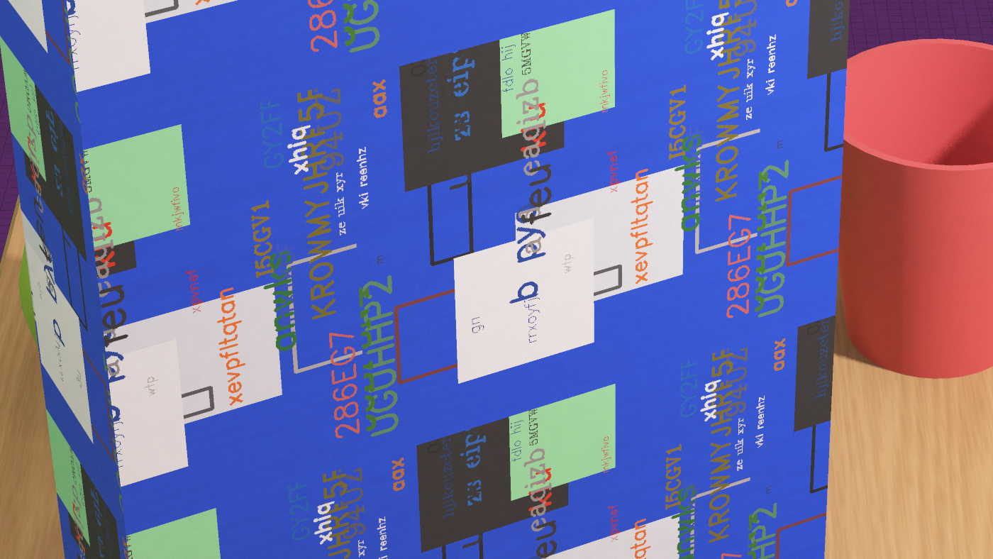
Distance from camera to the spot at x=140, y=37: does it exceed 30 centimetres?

Yep.

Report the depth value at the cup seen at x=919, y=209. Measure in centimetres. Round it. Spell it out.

One hundred two centimetres.

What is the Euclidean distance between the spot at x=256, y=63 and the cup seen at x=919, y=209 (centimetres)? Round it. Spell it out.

Thirty-seven centimetres.

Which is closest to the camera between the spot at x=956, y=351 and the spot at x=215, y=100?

The spot at x=215, y=100.

